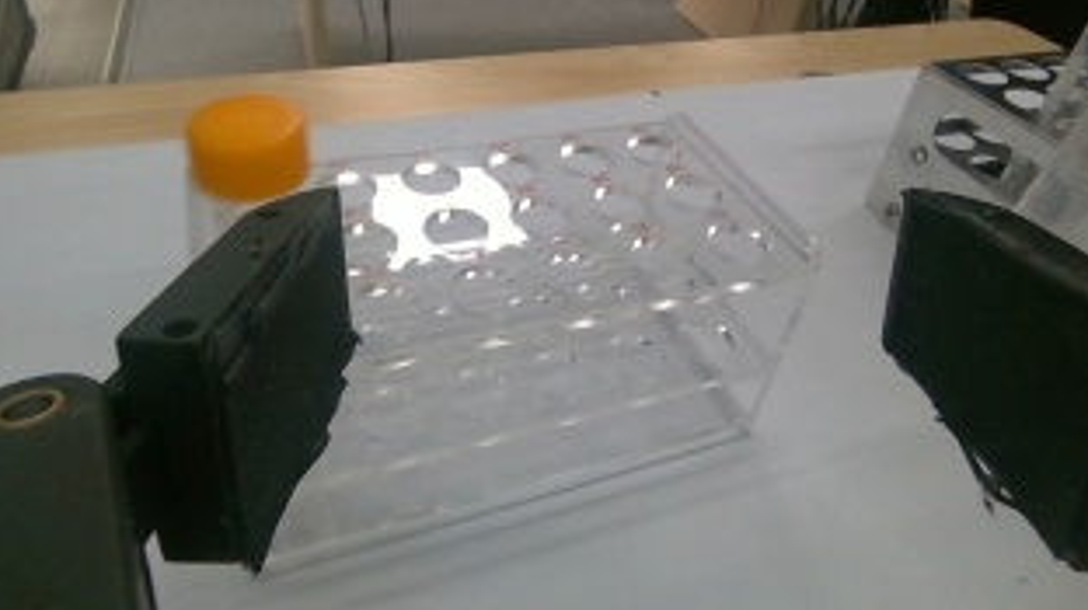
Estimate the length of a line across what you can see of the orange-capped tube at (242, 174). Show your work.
Real size ≈ 1.9 cm
Edge pixels: (191, 176), (306, 172)
Apparent size = √((306 − 191)² + (176 − 172)²) = 115 px
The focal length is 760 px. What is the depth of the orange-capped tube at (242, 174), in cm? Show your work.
Distance = focal length × real size / apparent size = 760 × 1.9 / 115 = 12.6 cm
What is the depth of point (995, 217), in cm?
8.6
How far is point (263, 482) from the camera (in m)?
0.072
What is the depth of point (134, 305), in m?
0.260
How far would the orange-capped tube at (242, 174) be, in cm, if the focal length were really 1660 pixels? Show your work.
Distance = focal length × real size / apparent size = 1660 × 1.9 / 115 = 27.4 cm
